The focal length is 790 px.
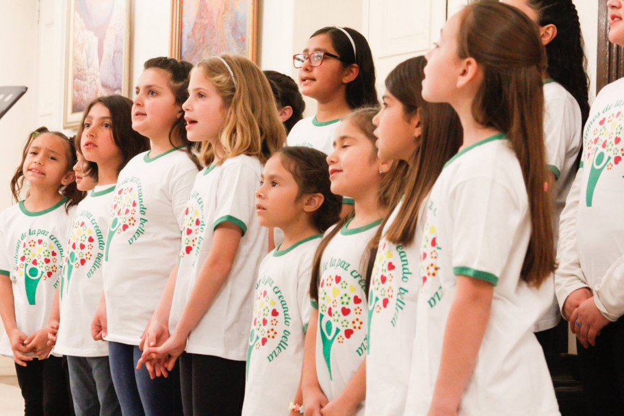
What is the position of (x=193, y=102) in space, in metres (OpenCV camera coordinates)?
(-0.41, -0.37, 2.73)

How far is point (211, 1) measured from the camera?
5074mm

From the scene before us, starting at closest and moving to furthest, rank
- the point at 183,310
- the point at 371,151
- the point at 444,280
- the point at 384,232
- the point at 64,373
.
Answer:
1. the point at 444,280
2. the point at 384,232
3. the point at 371,151
4. the point at 183,310
5. the point at 64,373

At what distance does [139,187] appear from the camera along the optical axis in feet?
9.45

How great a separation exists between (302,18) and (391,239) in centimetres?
278

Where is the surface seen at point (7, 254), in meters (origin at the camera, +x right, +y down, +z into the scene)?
(-1.44, 0.22, 3.75)

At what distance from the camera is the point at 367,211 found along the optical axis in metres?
2.14

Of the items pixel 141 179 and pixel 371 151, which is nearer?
pixel 371 151

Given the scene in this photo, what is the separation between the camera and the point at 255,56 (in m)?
4.62

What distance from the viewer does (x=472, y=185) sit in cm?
150

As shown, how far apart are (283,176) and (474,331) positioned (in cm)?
107

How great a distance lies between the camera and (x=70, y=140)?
3971mm

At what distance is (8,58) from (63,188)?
4057 mm

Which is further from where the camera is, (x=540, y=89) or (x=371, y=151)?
(x=371, y=151)

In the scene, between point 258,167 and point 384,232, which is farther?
point 258,167

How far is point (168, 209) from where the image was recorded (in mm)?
2857

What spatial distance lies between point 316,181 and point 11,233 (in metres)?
1.95

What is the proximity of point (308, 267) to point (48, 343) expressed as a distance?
1771 millimetres

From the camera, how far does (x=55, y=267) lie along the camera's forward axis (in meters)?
3.66

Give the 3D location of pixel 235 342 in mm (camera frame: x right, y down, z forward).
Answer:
(-240, 423, 2488)

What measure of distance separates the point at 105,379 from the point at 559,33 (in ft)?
6.93

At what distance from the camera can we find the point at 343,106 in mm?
2736

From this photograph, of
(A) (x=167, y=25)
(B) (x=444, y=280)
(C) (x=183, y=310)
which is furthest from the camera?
(A) (x=167, y=25)
